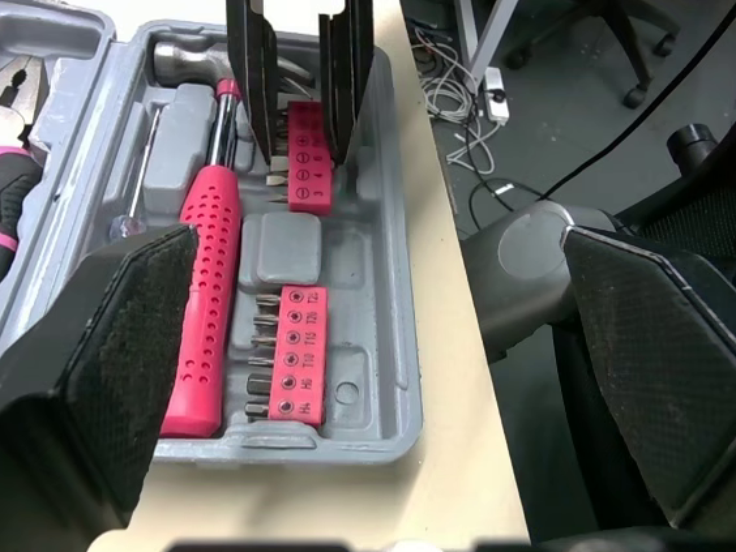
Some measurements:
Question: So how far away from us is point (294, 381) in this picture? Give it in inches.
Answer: 6 in

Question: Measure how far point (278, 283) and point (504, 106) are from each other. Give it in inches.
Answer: 51 in

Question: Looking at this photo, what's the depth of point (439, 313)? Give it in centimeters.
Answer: 20 cm

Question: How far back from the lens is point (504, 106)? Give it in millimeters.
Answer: 1321 mm

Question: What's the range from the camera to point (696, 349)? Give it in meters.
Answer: 0.06 m

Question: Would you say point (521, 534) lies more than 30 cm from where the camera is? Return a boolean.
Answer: False

